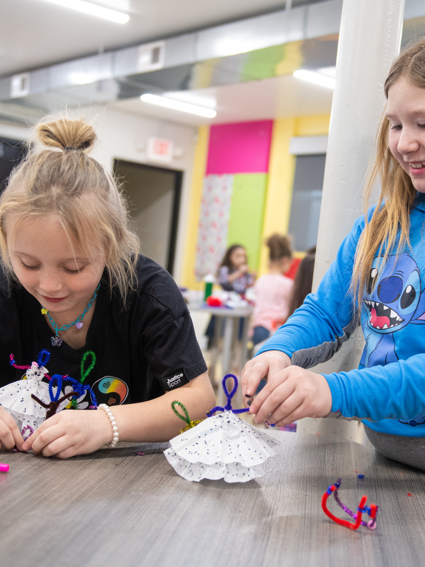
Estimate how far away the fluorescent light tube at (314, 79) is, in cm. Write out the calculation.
Edges: (293, 71), (334, 84)
Physical size ≈ 40.2 cm
Size in pixels = sqrt((334 - 293)^2 + (84 - 71)^2) = 43 px
Focal length ≈ 610 px
Distance from the camera = focal length * physical size / size in pixels = 610 * 40.2 / 43 = 570.3 cm
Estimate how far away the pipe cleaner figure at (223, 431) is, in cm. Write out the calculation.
Edges: (236, 376), (166, 459)
Physical size ≈ 15.3 cm
Size in pixels = sqrt((236 - 166)^2 + (459 - 376)^2) = 109 px
Distance from the camera = focal length * physical size / size in pixels = 610 * 15.3 / 109 = 85.6 cm
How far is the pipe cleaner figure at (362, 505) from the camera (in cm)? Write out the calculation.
Edges: (324, 493), (375, 527)
Physical size ≈ 7.5 cm
Size in pixels = sqrt((375 - 324)^2 + (527 - 493)^2) = 61 px
Distance from the camera = focal length * physical size / size in pixels = 610 * 7.5 / 61 = 75.0 cm
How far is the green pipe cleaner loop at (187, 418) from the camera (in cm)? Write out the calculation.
Edges: (175, 400), (190, 428)
Physical size ≈ 5.2 cm
Size in pixels = sqrt((190 - 175)^2 + (428 - 400)^2) = 32 px
Distance from the camera = focal length * physical size / size in pixels = 610 * 5.2 / 32 = 99.1 cm
